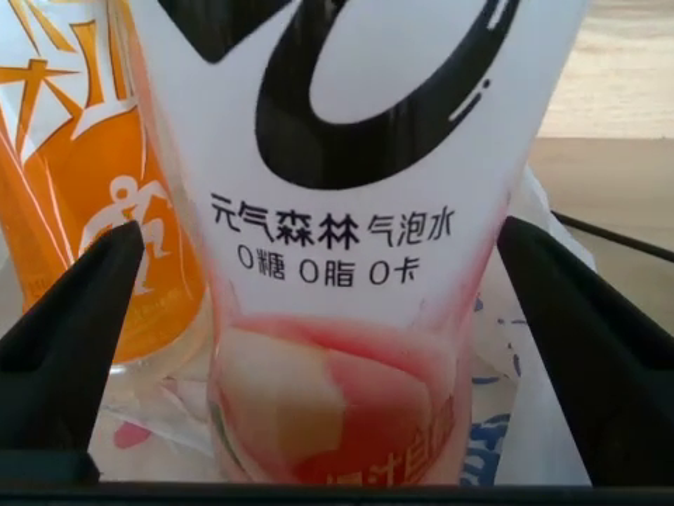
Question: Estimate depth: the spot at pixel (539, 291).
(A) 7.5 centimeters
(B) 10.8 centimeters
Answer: (B) 10.8 centimeters

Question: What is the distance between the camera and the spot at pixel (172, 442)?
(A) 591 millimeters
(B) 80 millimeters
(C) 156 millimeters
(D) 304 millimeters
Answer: (C) 156 millimeters

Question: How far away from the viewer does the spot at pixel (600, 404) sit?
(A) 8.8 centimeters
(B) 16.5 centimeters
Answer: (A) 8.8 centimeters

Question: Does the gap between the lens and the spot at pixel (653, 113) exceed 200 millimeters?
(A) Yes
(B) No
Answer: (A) Yes

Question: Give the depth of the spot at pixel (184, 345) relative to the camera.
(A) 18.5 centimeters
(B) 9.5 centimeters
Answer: (A) 18.5 centimeters

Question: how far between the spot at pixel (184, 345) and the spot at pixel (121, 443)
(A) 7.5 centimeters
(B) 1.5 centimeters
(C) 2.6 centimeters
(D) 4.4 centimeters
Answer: (D) 4.4 centimeters

